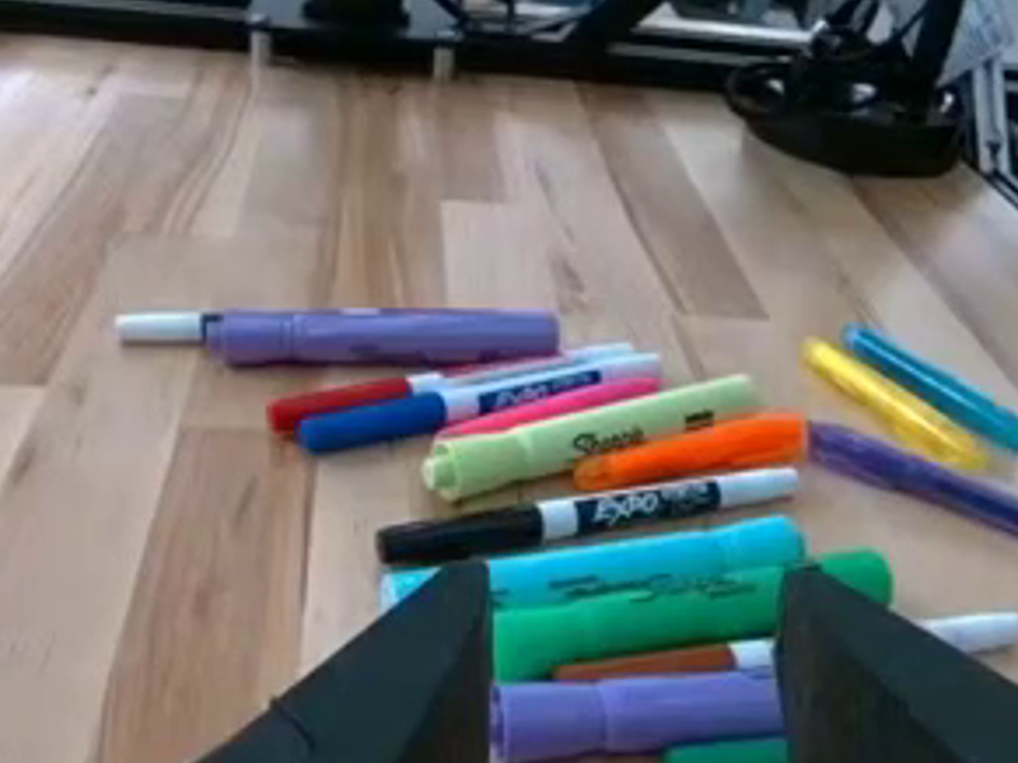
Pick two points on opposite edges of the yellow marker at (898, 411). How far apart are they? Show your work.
Actual size ≈ 8.4 cm
Endpoints: (802, 347), (982, 468)
Apparent size = sqrt((982 - 802)^2 + (468 - 347)^2) = 217 px
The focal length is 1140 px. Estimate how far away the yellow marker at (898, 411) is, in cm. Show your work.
Depth = focal length * actual size / apparent size = 1140 * 8.4 / 217 = 44.1 cm
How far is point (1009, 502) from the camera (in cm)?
36.8
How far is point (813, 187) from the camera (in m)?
0.621
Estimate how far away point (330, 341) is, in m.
0.402
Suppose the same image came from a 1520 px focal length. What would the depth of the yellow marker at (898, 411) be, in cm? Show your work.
Depth = focal length * actual size / apparent size = 1520 * 8.4 / 217 = 58.8 cm
